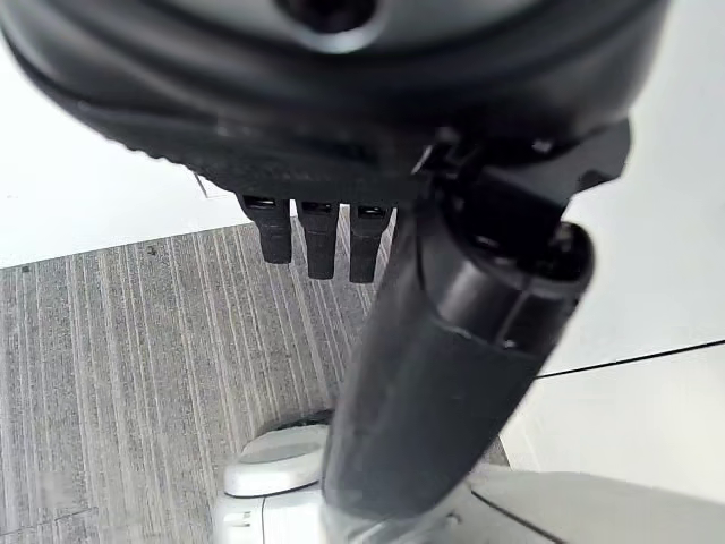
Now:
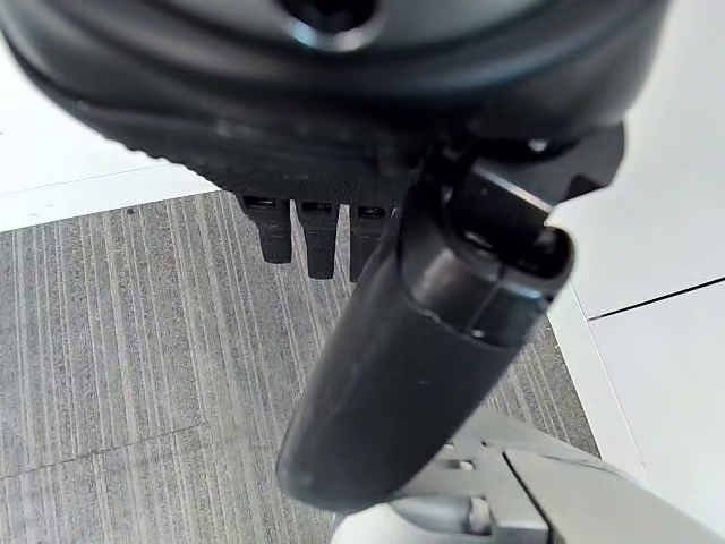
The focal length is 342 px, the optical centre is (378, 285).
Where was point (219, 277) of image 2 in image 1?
[118, 339]
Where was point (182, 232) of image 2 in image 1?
[81, 290]
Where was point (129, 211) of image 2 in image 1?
[25, 268]
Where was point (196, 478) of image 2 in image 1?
out of view
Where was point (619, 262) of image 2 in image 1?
hidden
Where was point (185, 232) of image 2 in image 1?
[84, 290]
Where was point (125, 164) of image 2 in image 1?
[11, 223]
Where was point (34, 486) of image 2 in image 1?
out of view
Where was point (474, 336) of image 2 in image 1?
on the gripper
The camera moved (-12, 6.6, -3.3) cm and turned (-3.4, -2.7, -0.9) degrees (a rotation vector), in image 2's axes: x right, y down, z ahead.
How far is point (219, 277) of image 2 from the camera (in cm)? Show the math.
In image 1: (118, 339)
Lens distortion: small
With the camera's turn undone = (118, 339) rotated by (3.4, 2.7, 0.9) degrees = (144, 313)
Shift in x = 144 - 219 = -75 px
Pixels from centre = 144 - 378 = -234 px
Depth = (focal length × move right - pixels from centre × move ahead) / shift = (342 × (-12) - (-234) × (-3.3)) / (-75) = (-4104 - 772.2) / (-75) = -4876.2 / (-75) = 65.0 cm
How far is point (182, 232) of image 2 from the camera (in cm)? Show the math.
In image 1: (81, 290)
Lens distortion: small
With the camera's turn undone = (81, 290) rotated by (3.4, 2.7, 0.9) degrees = (108, 266)
Shift in x = 108 - 182 = -74 px
Pixels from centre = 108 - 378 = -270 px
Depth = (focal length × move right - pixels from centre × move ahead) / shift = (342 × (-12) - (-270) × (-3.3)) / (-74) = (-4104 - 891) / (-74) = -4995 / (-74) = 67.5 cm
